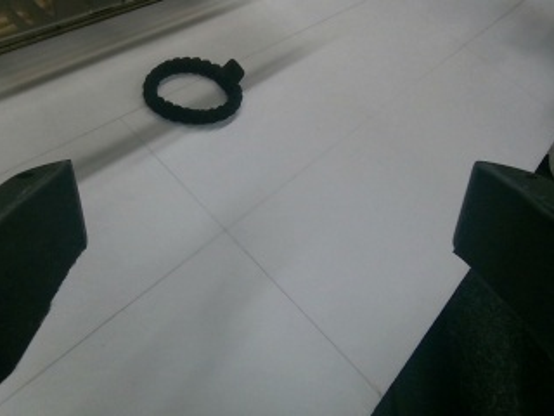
What's the depth of the spot at (343, 335) in this frame? Report lengths in centimeters. Reply in plain English. Answer: Roughly 18.0 cm.
How much distance separates the camera from the spot at (21, 299)? Report lengths in centimeters. Reply in plain English. Answer: 6.4 cm.
the camera and the spot at (52, 399) less than 20 cm apart? Answer: Yes
Depth order question: does the spot at (40, 182) come after the spot at (130, 97) going away from the camera? Answer: No
Check which of the spot at (438, 35) and the spot at (343, 104) is farther from the camera. Reply in plain English. Answer: My answer is the spot at (438, 35).
How far off is the spot at (52, 399) from the spot at (130, 97)? Report lengths in centimeters. Reply in plain English. Answer: approx 16.3 cm
How far are the spot at (438, 35) and the spot at (40, 182) from each other? Report lengths in centimeters. Reply in plain English. Answer: That's roughly 37.6 cm.
